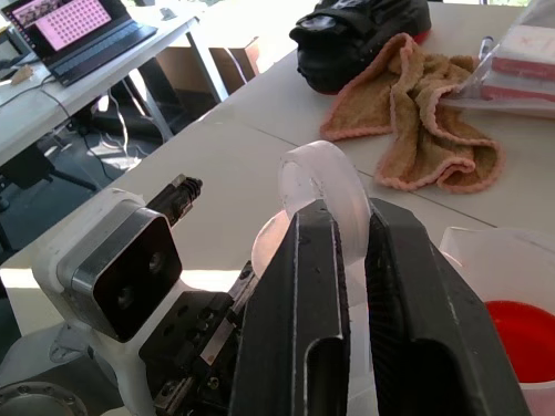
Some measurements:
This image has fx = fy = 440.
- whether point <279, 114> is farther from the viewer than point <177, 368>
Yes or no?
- Yes
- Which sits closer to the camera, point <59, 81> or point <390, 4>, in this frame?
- Point <390, 4>
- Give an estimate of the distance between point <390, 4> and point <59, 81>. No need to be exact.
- 121 centimeters
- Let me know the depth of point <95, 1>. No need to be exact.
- 149 centimeters
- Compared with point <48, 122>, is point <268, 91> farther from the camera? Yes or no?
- No
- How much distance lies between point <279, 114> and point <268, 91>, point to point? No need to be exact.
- 9 centimeters
